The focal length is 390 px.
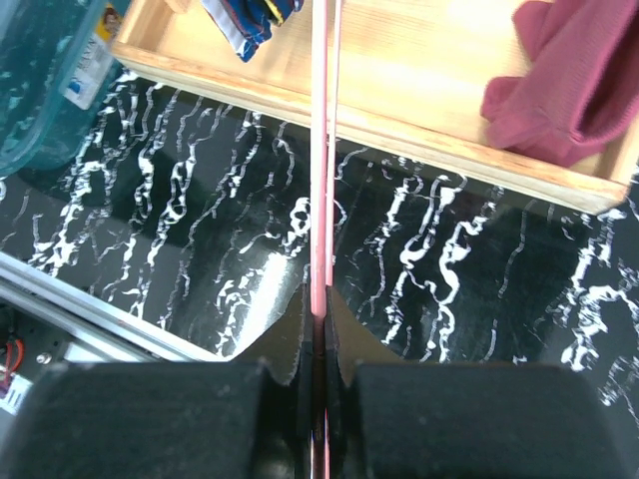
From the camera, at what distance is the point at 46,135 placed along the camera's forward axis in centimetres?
43.6

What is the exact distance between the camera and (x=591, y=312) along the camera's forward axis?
14.48 inches

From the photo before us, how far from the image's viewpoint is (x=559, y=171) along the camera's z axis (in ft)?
1.131

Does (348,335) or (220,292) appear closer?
(348,335)

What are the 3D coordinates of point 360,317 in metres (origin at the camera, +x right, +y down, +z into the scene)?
(0.039, 0.078, 0.412)

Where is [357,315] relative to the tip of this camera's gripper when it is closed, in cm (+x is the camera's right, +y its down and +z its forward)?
(3.8, 5.7, 26.4)

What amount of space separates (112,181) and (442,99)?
41.6 cm

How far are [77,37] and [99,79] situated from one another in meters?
0.054

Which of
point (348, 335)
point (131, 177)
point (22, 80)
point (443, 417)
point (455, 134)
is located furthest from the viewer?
point (22, 80)

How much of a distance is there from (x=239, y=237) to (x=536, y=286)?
0.319 meters

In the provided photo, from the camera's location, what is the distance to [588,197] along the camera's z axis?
34.7 cm

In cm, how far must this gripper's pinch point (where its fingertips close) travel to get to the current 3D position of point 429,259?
28.0

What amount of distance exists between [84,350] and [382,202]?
40.1 centimetres

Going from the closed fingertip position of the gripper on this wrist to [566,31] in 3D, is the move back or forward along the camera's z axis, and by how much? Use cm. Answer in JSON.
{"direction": "forward", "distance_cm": 5.0}

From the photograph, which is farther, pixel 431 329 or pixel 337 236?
pixel 337 236

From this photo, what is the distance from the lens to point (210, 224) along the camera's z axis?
463 mm

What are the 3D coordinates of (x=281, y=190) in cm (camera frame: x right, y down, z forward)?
(-4.9, -6.2, 45.0)

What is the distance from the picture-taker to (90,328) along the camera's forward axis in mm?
476

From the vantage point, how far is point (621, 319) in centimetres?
36.2

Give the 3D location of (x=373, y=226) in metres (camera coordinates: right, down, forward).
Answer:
(0.054, -0.019, 0.423)

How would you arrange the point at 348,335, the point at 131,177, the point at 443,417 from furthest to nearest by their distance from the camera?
the point at 131,177 > the point at 348,335 > the point at 443,417

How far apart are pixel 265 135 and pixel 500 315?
0.326m

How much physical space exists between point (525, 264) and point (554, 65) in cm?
22.5

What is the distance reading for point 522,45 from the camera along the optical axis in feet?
1.352

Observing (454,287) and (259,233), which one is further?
(259,233)

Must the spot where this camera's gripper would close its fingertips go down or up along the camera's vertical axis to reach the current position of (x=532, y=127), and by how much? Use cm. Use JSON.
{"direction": "up", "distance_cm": 10.5}

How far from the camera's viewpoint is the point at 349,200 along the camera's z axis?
1.419ft
